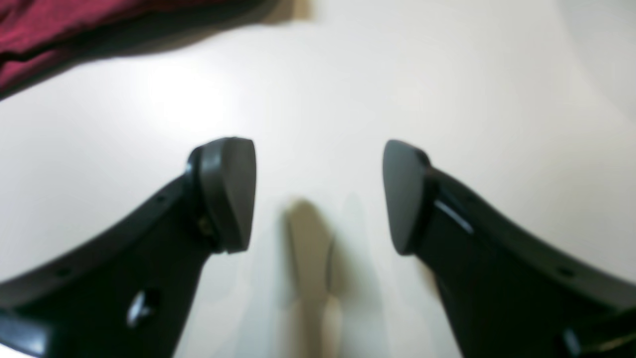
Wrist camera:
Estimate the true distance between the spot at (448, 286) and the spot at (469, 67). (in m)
0.130 m
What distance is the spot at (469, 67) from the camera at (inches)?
6.0 in
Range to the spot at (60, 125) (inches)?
5.9 in
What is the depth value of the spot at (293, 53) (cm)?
15.5 cm
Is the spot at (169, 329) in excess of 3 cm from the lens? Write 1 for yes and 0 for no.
1
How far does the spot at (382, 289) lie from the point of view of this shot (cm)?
13.1 cm
